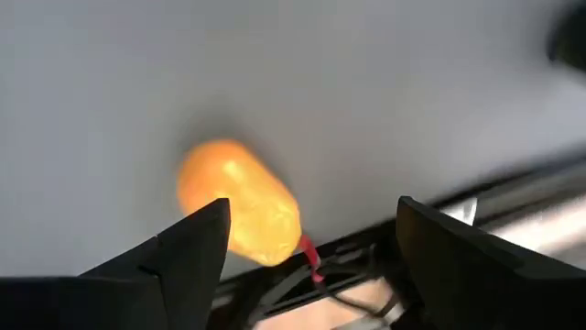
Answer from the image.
Question: Do you know how far the fingertips are from the mango? Answer in a sentence.
Answer: From the fingertips, the distance to the mango comes to 9.1 cm.

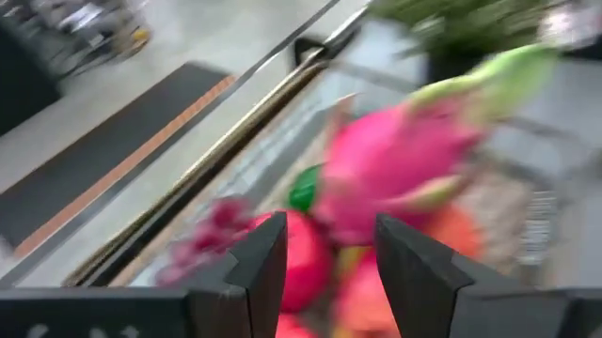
Question: Do you know how far the fingertips are from the dragon fruit seen at (395, 163)? Answer in a sentence.
Answer: From the fingertips, the distance to the dragon fruit seen at (395, 163) comes to 8.8 cm.

